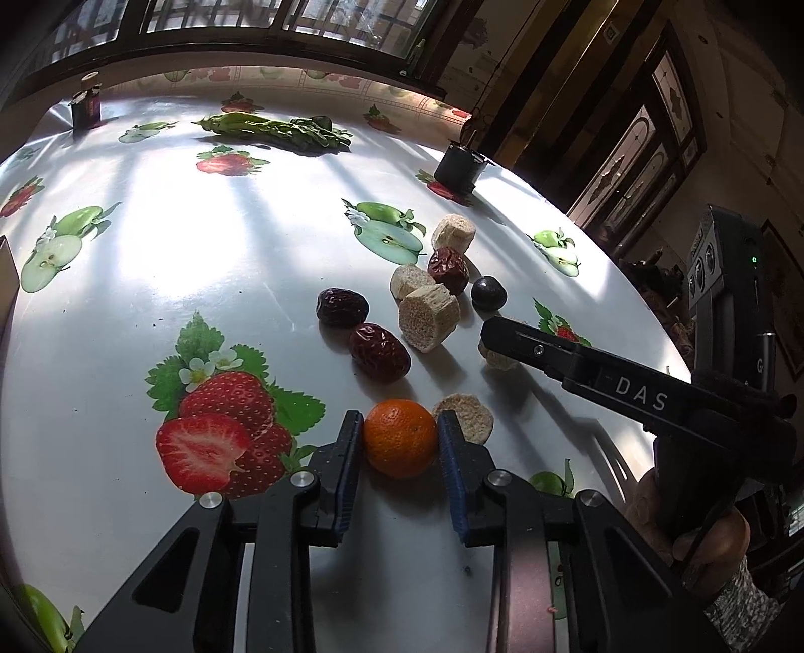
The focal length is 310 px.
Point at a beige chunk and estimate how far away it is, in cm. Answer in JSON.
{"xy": [428, 311], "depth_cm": 15.6}
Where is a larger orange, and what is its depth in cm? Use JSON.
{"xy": [400, 438], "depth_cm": 11.0}
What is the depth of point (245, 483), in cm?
9.7
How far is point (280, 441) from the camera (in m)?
0.113
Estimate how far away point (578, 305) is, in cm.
31.3
